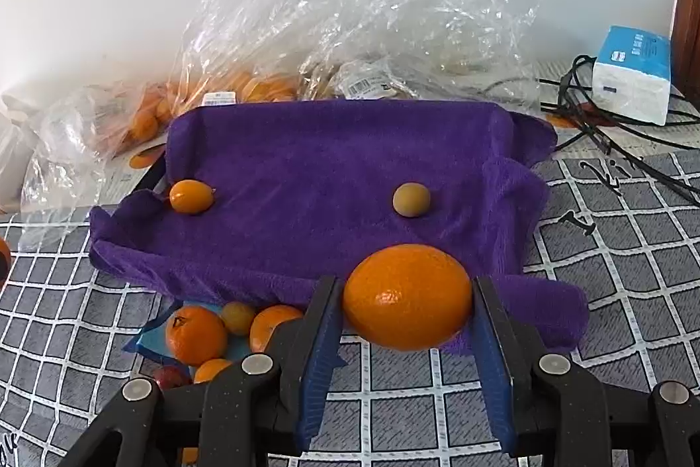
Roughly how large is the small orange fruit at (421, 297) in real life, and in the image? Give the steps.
Actual size ≈ 3.5 cm
Edges: (343, 297), (471, 297)
Size in pixels = 471 − 343 = 128 px
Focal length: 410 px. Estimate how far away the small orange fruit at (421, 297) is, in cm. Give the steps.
Distance = focal length × actual size ÷ size in pixels = 410 × 3.5 ÷ 128 = 11.2 cm
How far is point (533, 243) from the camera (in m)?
0.29
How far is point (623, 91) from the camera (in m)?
0.38
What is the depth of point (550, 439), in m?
0.06
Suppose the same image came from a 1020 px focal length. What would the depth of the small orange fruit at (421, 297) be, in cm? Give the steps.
Distance = focal length × actual size ÷ size in pixels = 1020 × 3.5 ÷ 128 = 27.9 cm
